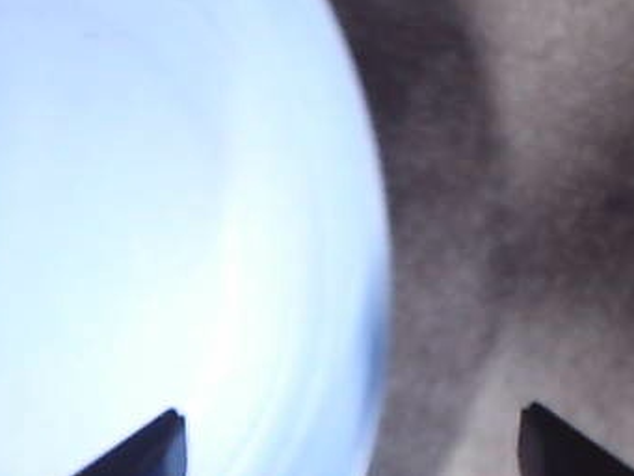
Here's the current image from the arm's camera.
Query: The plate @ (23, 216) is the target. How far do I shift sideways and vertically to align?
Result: 7.6 cm to the left, 0.5 cm up
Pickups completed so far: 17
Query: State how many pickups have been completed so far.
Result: 17 pickups
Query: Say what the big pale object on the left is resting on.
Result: It is resting on a mottled grey-brown surface.
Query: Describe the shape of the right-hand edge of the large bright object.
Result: A smooth, rounded curve
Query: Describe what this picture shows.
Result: A blurry close-up shows part of a round, white plate-like object on a mottled grey-brown surface, with two dark gripper tips at the bottom edge.
